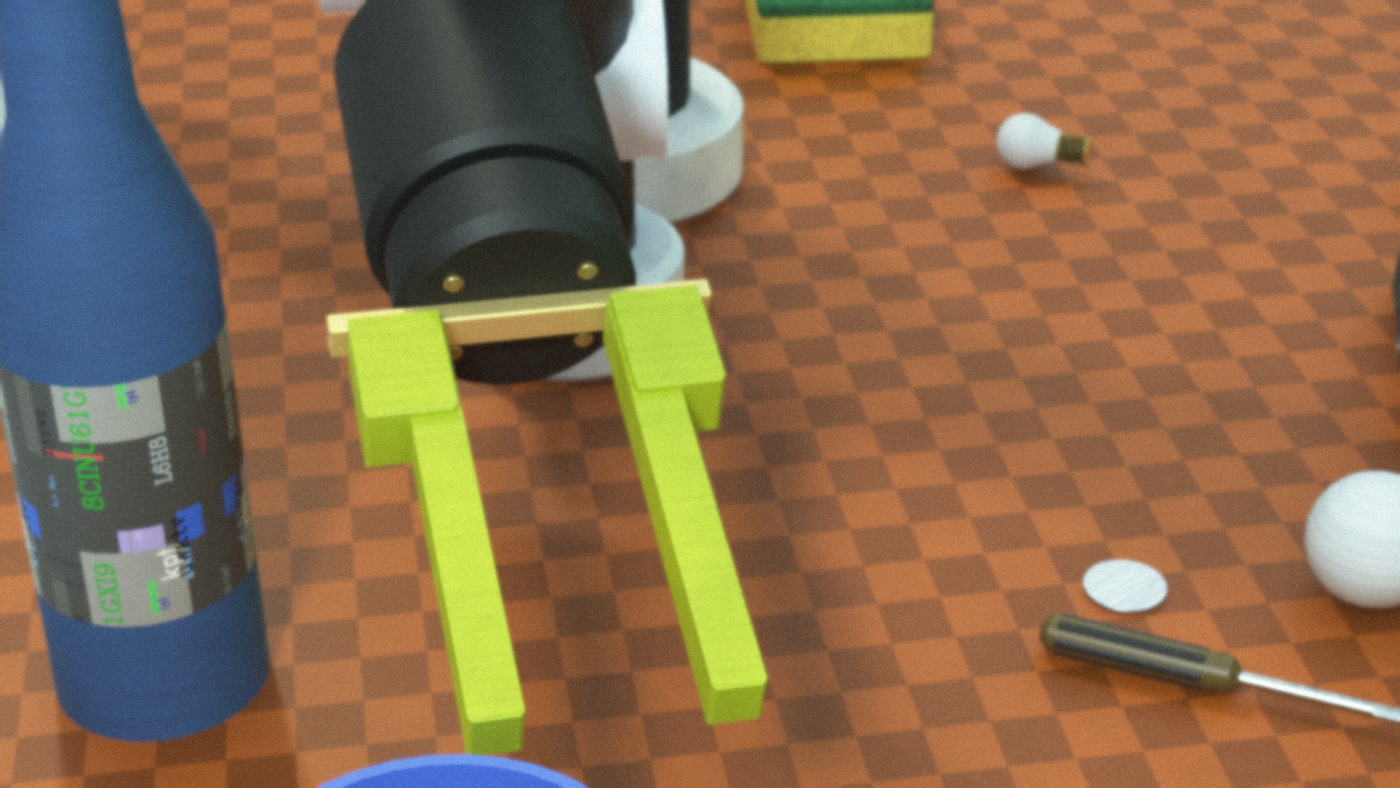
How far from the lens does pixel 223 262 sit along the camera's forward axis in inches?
34.70

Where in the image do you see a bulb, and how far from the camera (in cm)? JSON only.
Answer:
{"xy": [1039, 144], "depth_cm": 92.7}

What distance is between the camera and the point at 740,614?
540mm

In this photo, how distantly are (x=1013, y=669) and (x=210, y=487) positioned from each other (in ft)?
0.754

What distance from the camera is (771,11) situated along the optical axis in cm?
100.8

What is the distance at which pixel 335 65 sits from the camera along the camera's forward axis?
0.665 m

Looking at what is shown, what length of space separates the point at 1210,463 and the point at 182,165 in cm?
42.3

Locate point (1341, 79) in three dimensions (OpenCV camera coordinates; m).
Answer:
(0.269, -0.132, 1.008)

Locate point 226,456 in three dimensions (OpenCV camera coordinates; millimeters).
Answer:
(-124, 16, 631)

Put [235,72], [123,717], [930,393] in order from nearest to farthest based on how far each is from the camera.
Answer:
[123,717], [930,393], [235,72]

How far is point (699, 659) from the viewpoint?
537 millimetres

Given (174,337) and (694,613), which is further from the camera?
(174,337)

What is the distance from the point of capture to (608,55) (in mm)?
756

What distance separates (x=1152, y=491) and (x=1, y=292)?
0.360 m

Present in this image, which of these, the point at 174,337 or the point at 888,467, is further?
the point at 888,467

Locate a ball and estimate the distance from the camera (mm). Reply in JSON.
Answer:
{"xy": [1358, 539], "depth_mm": 683}

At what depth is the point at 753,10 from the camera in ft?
3.389

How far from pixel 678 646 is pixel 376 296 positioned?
8.97 inches

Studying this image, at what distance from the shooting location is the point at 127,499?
0.615 m
